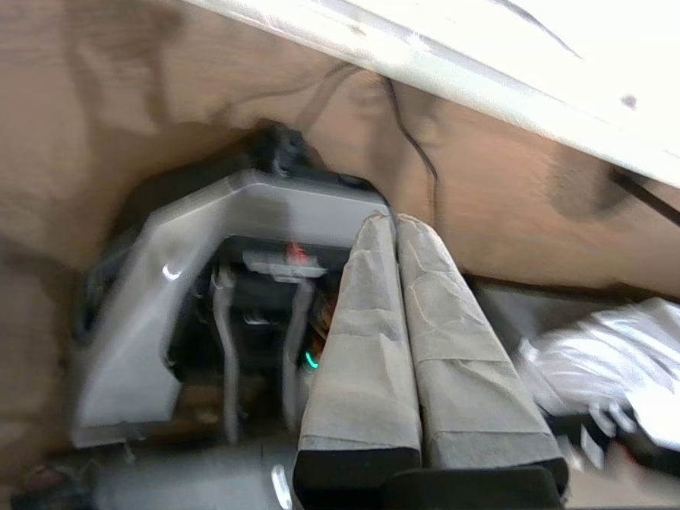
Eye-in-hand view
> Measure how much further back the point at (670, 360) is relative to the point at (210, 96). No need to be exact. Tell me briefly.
Looks like 46 cm.
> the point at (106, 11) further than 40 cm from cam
Yes.
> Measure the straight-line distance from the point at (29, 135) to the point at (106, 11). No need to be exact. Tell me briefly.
About 23 cm apart.
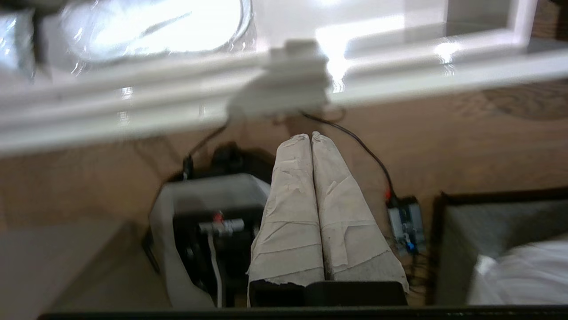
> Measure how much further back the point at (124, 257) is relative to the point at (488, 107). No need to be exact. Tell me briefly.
Looks like 27 cm.
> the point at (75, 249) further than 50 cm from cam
Yes.
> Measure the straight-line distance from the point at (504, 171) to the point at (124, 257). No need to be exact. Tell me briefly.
About 135 cm apart.
